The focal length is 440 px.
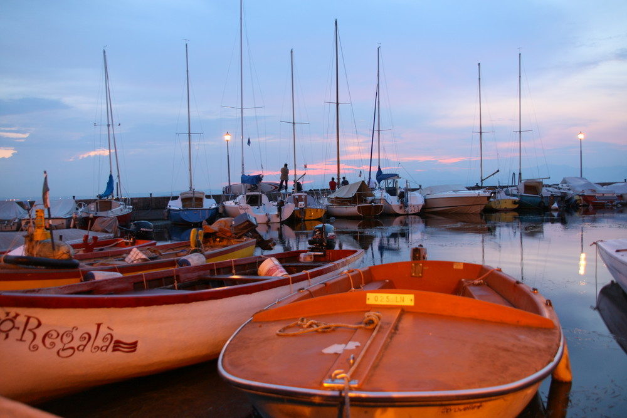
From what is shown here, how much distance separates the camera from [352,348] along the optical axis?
334 cm

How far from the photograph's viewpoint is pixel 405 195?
100ft

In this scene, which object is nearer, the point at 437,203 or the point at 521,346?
the point at 521,346

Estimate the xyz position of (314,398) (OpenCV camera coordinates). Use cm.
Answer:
(1, 117, 272)

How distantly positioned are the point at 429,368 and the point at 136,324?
2.97 m

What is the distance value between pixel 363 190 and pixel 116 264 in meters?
23.3

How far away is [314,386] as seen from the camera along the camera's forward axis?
281cm

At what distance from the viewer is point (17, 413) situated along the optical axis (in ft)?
6.89

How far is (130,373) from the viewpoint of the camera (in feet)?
15.0

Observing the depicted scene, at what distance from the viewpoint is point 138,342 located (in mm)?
4520

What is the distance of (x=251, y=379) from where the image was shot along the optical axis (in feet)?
9.97

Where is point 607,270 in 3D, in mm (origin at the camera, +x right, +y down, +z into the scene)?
(6518, 1363, 9805)

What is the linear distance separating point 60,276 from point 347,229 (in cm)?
1658

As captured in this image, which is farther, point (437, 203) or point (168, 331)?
point (437, 203)

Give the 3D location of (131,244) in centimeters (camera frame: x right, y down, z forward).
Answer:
(-468, 92, 1136)

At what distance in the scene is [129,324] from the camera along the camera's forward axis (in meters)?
4.44

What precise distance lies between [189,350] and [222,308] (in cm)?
58

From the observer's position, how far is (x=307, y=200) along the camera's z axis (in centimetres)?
2898

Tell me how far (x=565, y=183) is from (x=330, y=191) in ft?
72.1

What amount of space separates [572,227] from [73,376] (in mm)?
20375

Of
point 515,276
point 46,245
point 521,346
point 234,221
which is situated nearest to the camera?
point 521,346

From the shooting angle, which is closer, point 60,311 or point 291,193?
point 60,311

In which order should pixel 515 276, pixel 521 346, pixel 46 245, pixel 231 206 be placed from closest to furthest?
pixel 521 346, pixel 46 245, pixel 515 276, pixel 231 206
